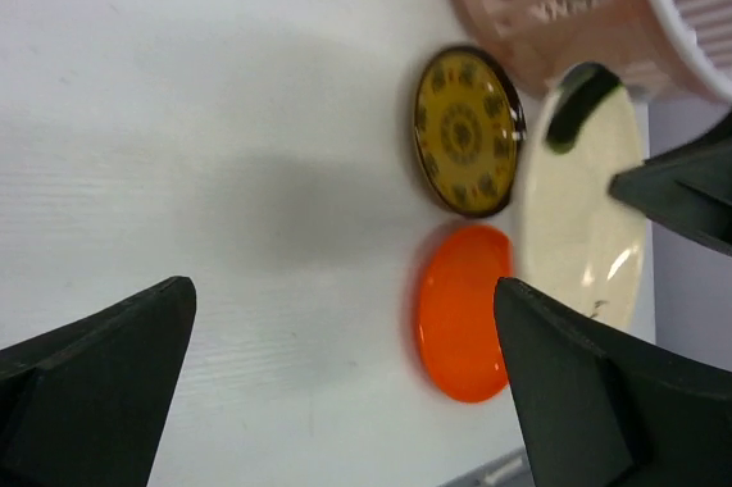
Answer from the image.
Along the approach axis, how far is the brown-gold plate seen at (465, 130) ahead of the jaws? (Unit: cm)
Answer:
26.6 cm.
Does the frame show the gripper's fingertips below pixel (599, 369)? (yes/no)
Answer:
No.
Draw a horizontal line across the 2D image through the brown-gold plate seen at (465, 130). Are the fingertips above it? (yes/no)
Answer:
No.
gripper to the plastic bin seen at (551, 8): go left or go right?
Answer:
Right.
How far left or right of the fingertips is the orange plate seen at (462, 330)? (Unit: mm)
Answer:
Right: 91 mm.
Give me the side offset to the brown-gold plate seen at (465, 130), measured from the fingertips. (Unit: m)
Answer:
Right: 0.097 m.
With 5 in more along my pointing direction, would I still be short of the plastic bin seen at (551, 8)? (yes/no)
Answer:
Yes.
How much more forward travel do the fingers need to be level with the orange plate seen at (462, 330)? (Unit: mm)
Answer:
124 mm.
